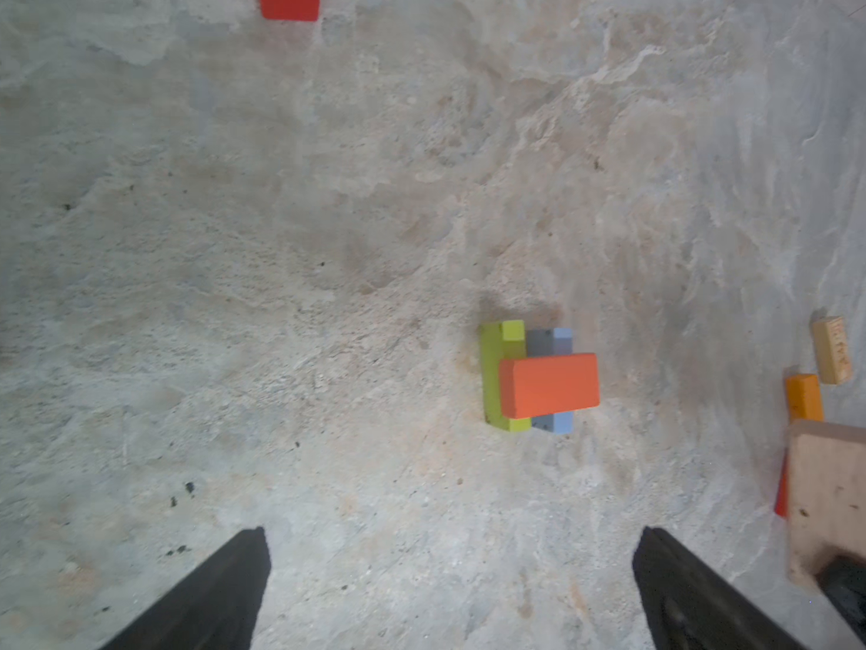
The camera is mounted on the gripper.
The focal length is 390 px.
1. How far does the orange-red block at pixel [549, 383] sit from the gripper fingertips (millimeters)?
139 mm, roughly.
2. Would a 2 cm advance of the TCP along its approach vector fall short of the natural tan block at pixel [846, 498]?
Yes.
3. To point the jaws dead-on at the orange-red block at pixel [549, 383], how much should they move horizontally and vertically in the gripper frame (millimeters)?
To line the gripper up with the orange-red block at pixel [549, 383] in its own frame, it should move 56 mm to the right and 40 mm down.
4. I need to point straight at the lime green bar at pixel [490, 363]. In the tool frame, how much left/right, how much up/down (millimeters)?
Aligning the claw with the lime green bar at pixel [490, 363] in the end effector's frame takes 25 mm to the right and 43 mm down.
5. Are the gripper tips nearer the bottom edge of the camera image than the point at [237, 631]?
No.
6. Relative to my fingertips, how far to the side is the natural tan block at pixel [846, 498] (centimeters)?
It's 14.0 cm to the right.
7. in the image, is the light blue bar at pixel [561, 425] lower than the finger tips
No.
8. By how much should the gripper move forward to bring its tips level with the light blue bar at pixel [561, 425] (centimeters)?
It's 12.7 cm.
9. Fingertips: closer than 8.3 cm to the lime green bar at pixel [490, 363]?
No.
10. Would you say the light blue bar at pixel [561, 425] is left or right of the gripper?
It's right for the light blue bar at pixel [561, 425].
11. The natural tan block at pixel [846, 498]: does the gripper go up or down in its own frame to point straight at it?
For pointing at the natural tan block at pixel [846, 498], the required vertical shift in the gripper's frame is down.
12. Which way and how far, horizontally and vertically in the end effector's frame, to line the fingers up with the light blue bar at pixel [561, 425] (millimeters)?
In the gripper's own frame, pointing the fingers straight at the light blue bar at pixel [561, 425] calls for a shift of 68 mm to the right and 73 mm down.
